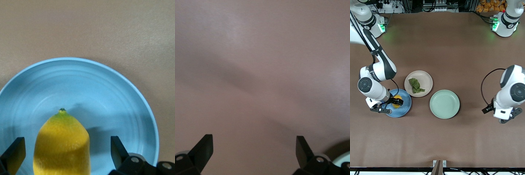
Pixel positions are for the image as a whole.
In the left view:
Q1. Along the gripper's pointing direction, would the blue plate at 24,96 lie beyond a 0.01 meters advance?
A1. yep

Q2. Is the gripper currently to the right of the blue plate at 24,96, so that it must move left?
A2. yep

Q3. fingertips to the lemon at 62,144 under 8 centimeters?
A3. yep

